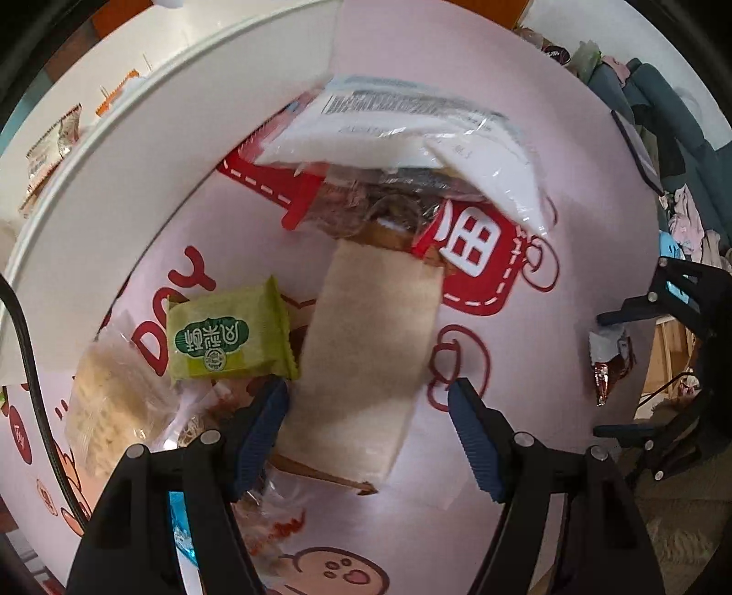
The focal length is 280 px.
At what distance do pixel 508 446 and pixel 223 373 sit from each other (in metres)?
0.117

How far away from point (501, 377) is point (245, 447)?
0.132 m

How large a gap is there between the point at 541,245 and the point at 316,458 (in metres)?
0.186

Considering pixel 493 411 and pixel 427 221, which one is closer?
pixel 493 411

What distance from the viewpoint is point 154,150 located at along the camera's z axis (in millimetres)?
88

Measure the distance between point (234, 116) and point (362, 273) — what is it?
0.120 meters

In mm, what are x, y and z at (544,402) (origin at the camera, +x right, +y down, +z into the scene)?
(112, 57, 142)

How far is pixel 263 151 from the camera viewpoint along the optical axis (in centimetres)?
10.7

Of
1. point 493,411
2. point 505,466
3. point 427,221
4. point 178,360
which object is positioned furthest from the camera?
point 427,221

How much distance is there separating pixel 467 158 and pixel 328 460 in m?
0.149

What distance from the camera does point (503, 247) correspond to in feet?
0.509

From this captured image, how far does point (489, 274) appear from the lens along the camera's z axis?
15.1 centimetres

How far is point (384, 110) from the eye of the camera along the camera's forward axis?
0.103 m

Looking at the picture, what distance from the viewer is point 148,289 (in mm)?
127

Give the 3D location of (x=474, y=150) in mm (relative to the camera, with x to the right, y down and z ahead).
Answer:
(50, -72, 105)

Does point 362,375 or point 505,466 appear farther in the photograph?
point 362,375

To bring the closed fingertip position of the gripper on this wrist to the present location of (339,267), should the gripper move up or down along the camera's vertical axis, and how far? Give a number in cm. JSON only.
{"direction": "up", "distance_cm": 5.5}

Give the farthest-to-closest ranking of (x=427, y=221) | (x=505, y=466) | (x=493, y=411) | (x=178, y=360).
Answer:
1. (x=427, y=221)
2. (x=178, y=360)
3. (x=493, y=411)
4. (x=505, y=466)

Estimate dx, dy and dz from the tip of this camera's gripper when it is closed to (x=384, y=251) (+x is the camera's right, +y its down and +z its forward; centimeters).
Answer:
(1.0, -6.3, 0.2)

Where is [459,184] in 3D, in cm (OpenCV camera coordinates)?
(4.5, -6.0, 12.0)

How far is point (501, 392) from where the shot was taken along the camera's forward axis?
0.459 feet

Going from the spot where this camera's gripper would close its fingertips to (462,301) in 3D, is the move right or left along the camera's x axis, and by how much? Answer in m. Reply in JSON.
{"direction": "right", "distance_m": 0.054}

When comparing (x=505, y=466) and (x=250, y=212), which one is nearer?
(x=505, y=466)

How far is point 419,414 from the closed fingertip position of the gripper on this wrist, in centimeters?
3.3

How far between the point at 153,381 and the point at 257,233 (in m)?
0.099

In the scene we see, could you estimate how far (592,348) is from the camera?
141 millimetres

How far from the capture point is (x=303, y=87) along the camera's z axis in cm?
15.0
